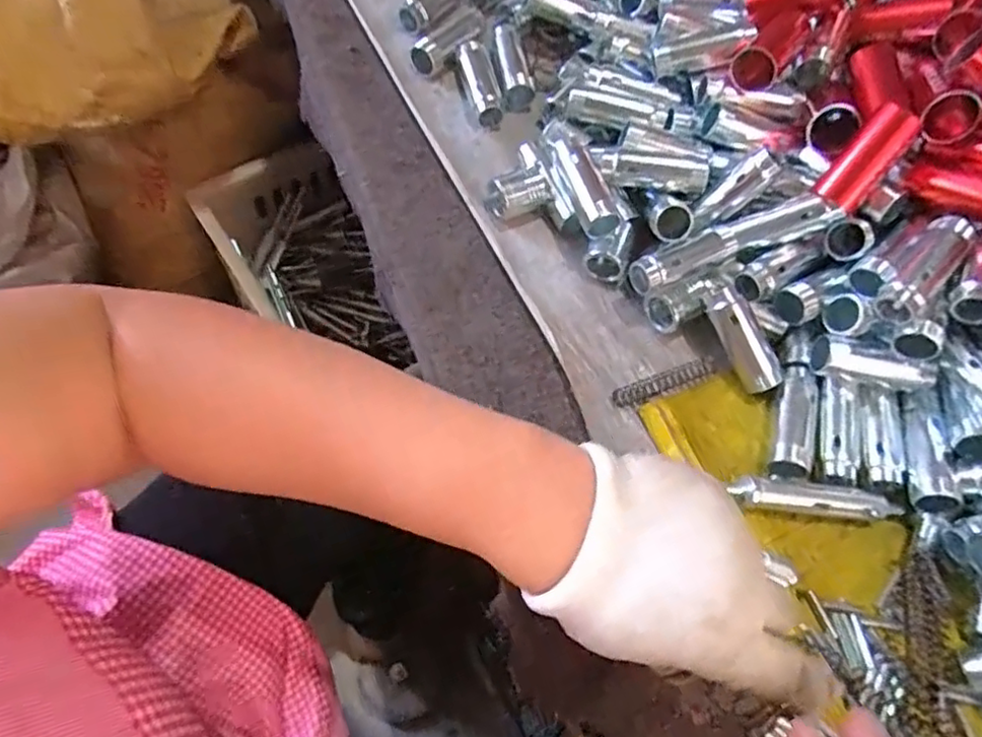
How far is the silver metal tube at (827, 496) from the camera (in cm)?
37.4
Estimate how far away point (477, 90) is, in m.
0.486
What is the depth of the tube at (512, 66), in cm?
50.5
